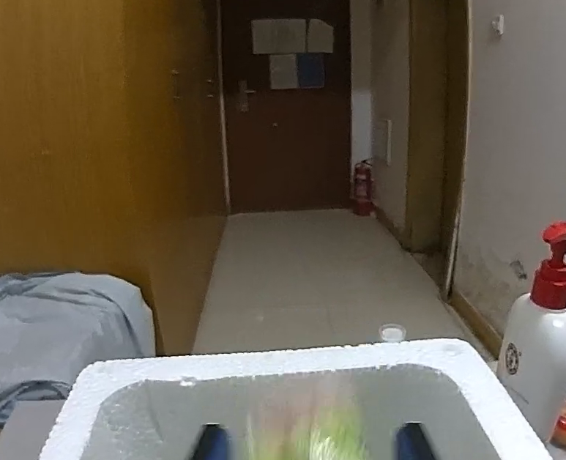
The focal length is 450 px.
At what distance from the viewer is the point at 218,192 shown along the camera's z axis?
10.489 feet

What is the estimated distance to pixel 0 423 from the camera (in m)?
0.808

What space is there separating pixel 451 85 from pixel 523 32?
100.4 cm

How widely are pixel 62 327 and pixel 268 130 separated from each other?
9.566 feet

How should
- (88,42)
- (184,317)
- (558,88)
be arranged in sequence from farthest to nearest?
(184,317), (558,88), (88,42)

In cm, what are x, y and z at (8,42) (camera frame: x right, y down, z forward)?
(-79.7, -58.9, 106.7)

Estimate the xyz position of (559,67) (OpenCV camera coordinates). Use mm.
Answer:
(848, -564, 1178)

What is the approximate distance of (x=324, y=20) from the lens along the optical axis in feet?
11.332

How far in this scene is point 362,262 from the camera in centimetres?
272.9

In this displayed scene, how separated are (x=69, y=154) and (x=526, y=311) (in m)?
1.236

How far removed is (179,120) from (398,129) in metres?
1.580

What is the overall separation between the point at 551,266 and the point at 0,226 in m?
1.452

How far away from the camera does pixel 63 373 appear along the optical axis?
0.865m

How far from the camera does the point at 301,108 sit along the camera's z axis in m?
3.670

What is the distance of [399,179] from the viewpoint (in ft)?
9.716

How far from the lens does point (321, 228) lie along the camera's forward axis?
339.4 centimetres

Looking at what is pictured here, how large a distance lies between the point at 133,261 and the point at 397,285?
1.550 meters

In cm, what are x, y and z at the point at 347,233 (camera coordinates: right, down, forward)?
(46.9, 2.1, 328.6)

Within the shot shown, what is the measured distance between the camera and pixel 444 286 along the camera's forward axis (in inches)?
86.01

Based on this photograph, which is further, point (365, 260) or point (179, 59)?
point (365, 260)

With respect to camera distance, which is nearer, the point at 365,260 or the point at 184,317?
the point at 184,317

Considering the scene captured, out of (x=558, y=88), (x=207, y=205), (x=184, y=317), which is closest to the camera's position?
(x=558, y=88)

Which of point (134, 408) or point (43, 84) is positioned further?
point (43, 84)
